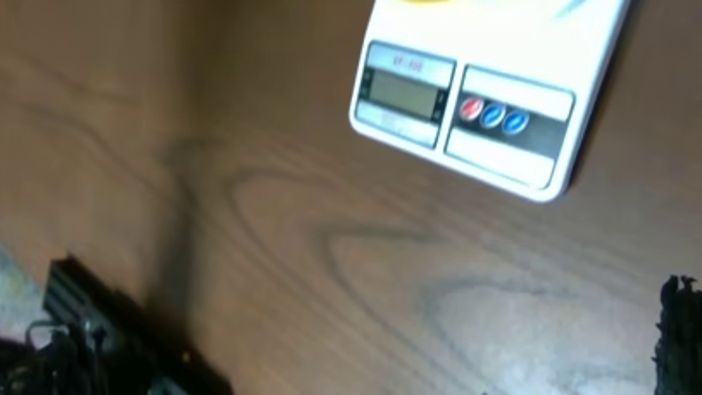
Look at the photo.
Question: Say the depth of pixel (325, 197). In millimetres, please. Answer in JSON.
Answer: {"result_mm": 417}

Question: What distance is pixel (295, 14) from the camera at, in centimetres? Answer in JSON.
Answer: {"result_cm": 43.5}

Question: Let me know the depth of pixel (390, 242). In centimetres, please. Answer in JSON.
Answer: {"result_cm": 38.2}

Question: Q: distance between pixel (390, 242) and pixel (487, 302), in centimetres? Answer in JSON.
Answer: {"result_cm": 7.7}

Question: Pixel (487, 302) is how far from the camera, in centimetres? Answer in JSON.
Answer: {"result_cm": 33.9}

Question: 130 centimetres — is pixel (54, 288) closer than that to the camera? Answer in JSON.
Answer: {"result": true}

